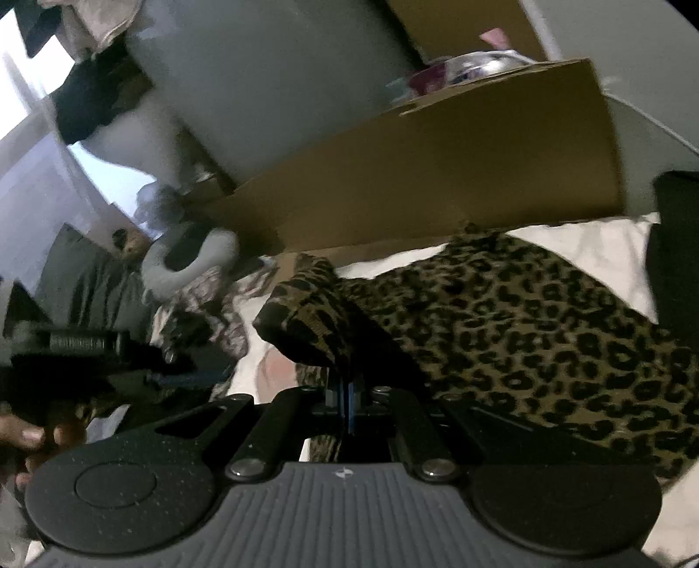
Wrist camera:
<question>Let me know the depth of the spot at (187, 300). I need it in mm.</question>
<answer>around 674 mm</answer>
<question>From where this photo was taken, how far away is the spot at (99, 213) (mm)?</question>
<answer>around 788 mm</answer>
<question>please estimate depth for the spot at (524, 316)
I need it in mm.</question>
<answer>around 290 mm</answer>
<question>Give the 3D distance separating the spot at (524, 316) and the spot at (209, 138). I need it in mm.</question>
<answer>around 777 mm</answer>
<question>Could you estimate how far the spot at (275, 77) is from the camera (mm)?</question>
<answer>around 497 mm</answer>
<question>Report the depth difference of the spot at (562, 199) with respect to the spot at (523, 429). I need it in mm.</question>
<answer>around 266 mm</answer>
<question>What's the straight distance from the spot at (562, 199) over to the spot at (523, 429) (mm)?</question>
<answer>around 382 mm</answer>
<question>Would you say the spot at (209, 138) lies more than 400 mm from where the camera is?</question>
<answer>yes</answer>
